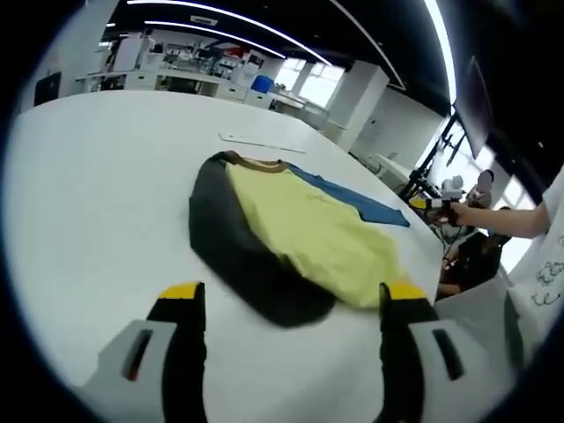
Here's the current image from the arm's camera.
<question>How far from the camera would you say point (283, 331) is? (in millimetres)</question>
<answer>Roughly 150 millimetres.</answer>
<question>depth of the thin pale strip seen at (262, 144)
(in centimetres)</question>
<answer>Roughly 50.4 centimetres.</answer>
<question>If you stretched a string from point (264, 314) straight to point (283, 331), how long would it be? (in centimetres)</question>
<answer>Roughly 2.5 centimetres.</answer>
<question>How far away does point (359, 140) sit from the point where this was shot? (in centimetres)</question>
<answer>Roughly 487.5 centimetres.</answer>
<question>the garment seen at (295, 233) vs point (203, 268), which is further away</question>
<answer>The garment seen at (295, 233).</answer>
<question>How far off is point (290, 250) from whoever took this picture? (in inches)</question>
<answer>Roughly 7.3 inches.</answer>
